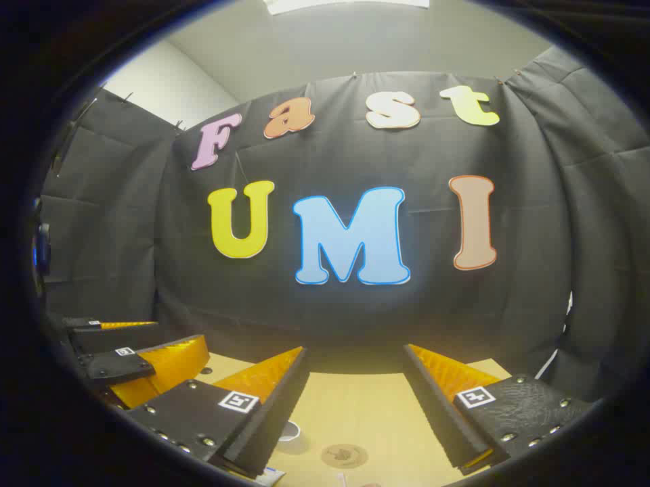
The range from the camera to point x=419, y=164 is 57.5 cm.
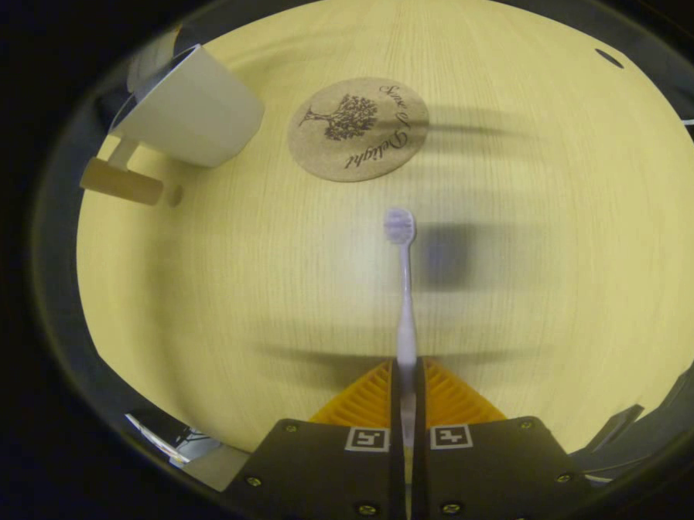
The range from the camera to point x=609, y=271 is 9.7 cm.
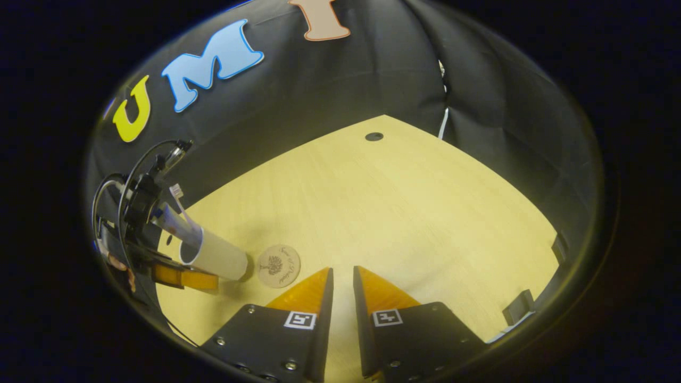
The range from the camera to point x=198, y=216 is 43.6 cm.
